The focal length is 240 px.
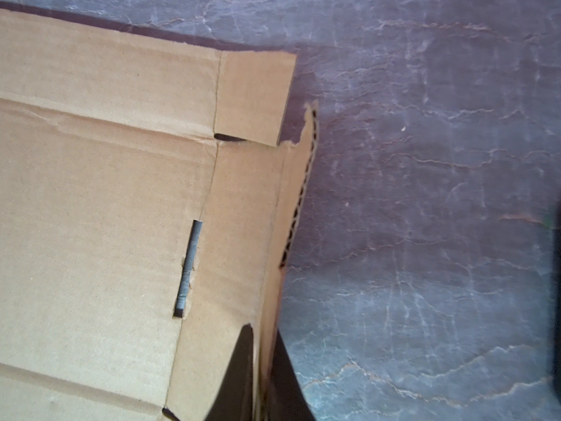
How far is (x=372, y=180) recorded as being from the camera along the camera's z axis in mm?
165

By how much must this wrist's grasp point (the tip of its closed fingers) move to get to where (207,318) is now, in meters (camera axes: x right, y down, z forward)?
(-0.032, 0.010, 0.041)

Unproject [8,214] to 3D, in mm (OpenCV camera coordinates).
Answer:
(-170, 2, 130)

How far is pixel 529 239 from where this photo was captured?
0.171 meters

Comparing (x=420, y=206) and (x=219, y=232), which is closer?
(x=219, y=232)

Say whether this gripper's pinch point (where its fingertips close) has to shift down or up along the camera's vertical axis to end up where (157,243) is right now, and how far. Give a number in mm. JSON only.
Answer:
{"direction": "up", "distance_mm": 29}

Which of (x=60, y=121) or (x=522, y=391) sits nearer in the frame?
(x=60, y=121)

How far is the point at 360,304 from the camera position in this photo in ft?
0.518

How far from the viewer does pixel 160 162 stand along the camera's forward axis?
0.140 m

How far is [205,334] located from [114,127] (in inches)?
5.16

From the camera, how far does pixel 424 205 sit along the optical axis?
0.166 meters

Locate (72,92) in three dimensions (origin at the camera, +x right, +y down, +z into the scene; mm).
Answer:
(-133, -71, 135)

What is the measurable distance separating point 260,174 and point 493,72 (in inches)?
6.95

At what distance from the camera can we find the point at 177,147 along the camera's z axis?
141 mm

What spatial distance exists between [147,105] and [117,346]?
139mm

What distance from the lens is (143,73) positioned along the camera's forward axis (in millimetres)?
138

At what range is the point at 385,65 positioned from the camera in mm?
171

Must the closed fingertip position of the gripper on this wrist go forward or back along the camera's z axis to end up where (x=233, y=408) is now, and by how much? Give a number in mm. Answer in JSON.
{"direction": "back", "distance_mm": 35}

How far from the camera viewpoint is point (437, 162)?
0.555ft

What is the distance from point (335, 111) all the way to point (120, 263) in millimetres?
167

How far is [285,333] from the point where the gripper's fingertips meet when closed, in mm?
63

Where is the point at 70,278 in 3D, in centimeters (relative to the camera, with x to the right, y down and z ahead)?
(-12.8, 3.9, 13.2)

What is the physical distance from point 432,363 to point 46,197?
0.260 metres

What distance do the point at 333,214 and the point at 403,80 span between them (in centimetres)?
10.1

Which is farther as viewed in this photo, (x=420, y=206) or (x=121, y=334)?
(x=420, y=206)
